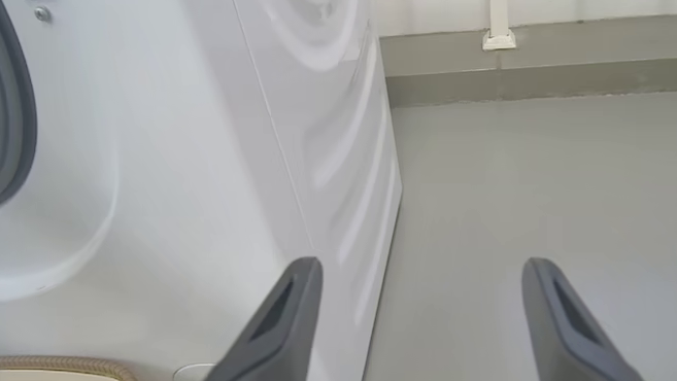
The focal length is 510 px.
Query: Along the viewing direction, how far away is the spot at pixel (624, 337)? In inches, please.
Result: The depth is 20.8 in.
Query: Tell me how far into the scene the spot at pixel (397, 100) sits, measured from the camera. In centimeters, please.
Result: The camera is 107.8 cm from the spot at pixel (397, 100).
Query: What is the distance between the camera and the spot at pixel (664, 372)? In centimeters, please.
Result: About 48.4 cm.
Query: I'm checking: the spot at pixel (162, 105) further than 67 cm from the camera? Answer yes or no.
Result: no
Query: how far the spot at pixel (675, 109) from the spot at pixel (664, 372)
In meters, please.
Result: It comes to 0.591 m.
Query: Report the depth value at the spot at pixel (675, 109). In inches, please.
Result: About 34.4 in from the camera.
